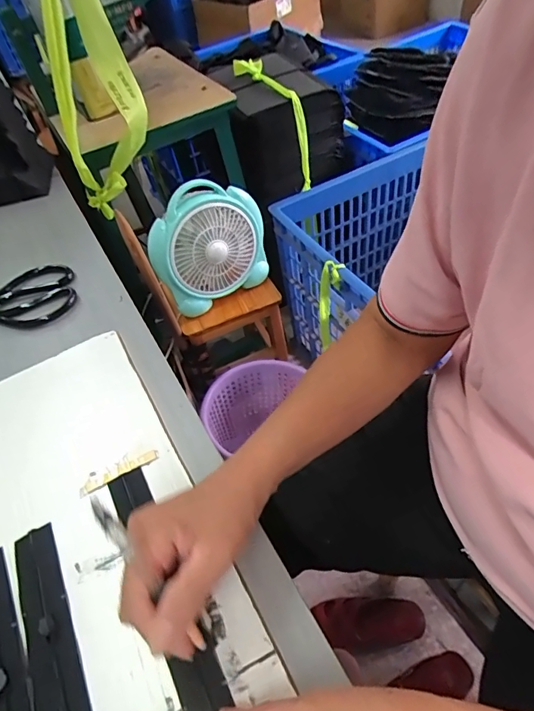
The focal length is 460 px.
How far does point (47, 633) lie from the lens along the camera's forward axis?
319 millimetres

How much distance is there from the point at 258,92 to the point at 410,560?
1.079 metres

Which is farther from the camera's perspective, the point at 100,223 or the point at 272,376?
the point at 272,376

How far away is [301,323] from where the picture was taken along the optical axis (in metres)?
1.303

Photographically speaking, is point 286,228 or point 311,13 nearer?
point 286,228

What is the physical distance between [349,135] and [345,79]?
1.612 ft

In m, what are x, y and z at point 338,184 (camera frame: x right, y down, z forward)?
(0.178, -0.427, 1.137)

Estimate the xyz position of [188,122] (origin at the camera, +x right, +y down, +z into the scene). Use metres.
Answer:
(-0.155, -0.458, 0.897)

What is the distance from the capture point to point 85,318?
54.7cm

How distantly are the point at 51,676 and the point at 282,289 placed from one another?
43.80 inches

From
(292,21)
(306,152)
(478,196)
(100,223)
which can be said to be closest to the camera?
(478,196)

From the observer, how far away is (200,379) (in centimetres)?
104.4

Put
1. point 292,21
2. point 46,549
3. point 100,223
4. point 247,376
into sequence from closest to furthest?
point 46,549, point 100,223, point 247,376, point 292,21

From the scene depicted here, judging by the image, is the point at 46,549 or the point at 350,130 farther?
the point at 350,130

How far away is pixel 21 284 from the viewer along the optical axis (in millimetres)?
588

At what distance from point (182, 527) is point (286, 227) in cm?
90.0

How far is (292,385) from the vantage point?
1065 mm

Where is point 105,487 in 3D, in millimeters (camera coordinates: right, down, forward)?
(-140, 115, 396)

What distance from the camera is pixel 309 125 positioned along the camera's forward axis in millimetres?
1134

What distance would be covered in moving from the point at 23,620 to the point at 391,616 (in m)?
0.811

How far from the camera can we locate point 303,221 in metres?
1.143

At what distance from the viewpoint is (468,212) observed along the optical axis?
263mm

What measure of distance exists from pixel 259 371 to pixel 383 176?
0.602 metres
